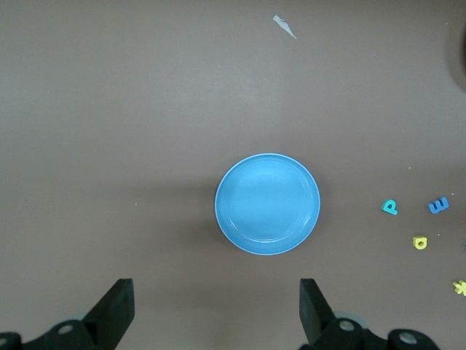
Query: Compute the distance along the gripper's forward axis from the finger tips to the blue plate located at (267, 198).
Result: approximately 0.379m
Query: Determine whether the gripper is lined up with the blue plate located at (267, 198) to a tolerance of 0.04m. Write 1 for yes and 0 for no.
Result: 0
